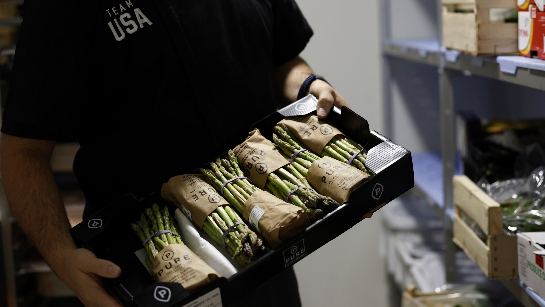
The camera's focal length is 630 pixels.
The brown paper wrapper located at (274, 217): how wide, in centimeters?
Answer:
9.5 centimeters
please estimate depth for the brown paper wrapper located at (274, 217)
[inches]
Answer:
55.5 inches
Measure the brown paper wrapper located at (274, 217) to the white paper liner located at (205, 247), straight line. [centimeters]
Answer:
17.5 centimeters
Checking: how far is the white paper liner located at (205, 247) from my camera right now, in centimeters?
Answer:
143.6 centimeters
